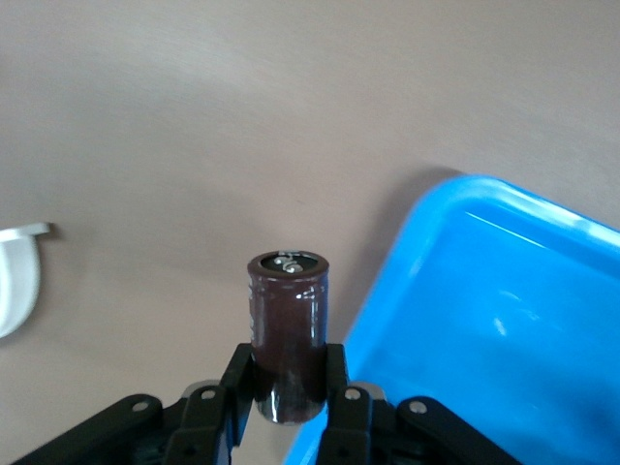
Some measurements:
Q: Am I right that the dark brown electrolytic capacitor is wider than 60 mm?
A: no
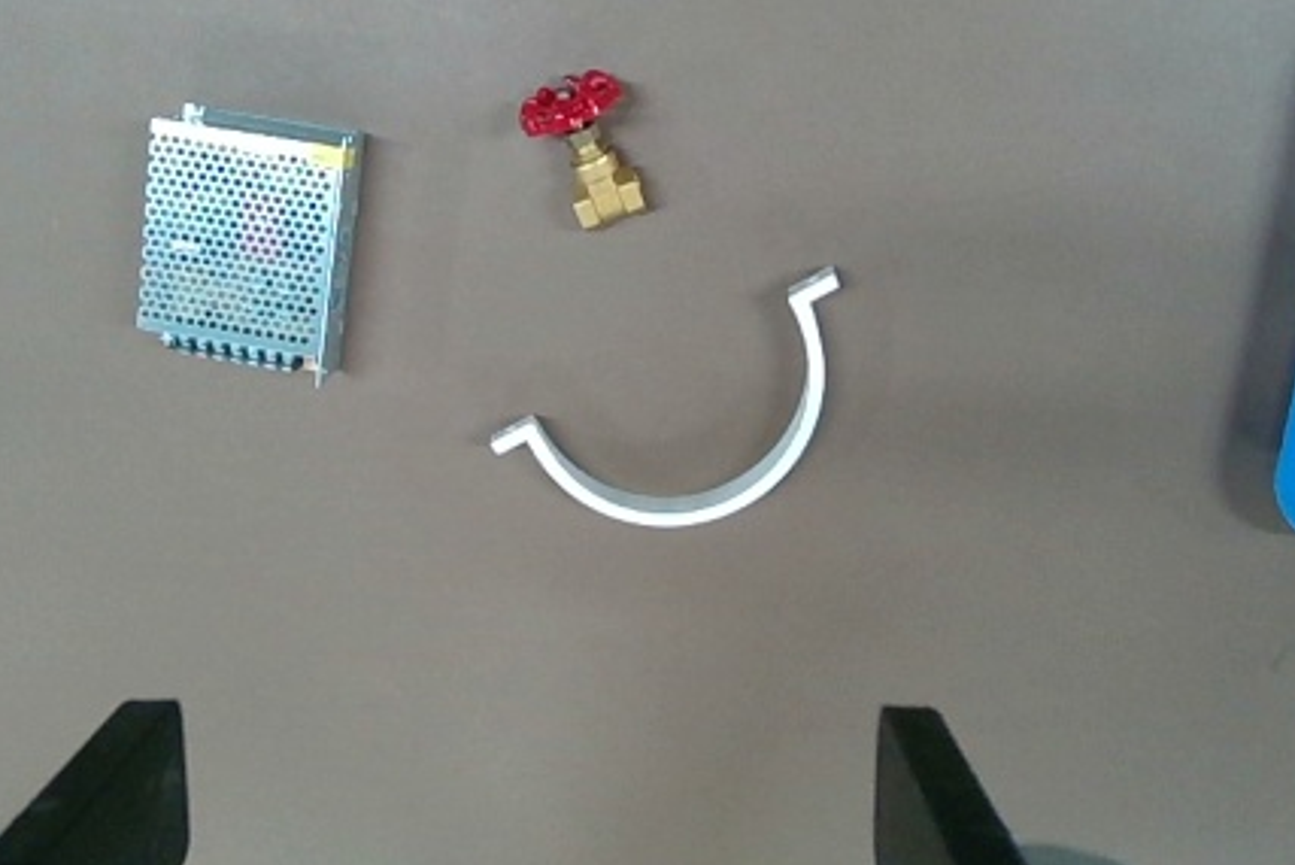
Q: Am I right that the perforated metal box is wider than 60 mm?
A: yes
